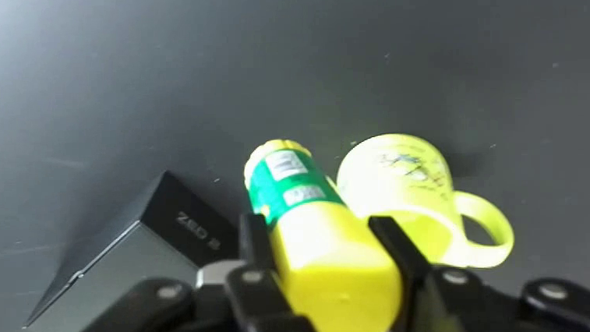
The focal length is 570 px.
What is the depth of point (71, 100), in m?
0.484
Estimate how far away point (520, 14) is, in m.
0.373
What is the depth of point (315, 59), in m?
0.418
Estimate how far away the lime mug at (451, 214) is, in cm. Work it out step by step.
Physical span ~ 13.3 cm
Edge pixels: (348, 152), (511, 250)
Span in the image = sqrt((511 - 348)**2 + (250 - 152)**2) = 190 px
Depth = focal length * physical span / span in the image = 570 * 13.3 / 190 = 39.9 cm
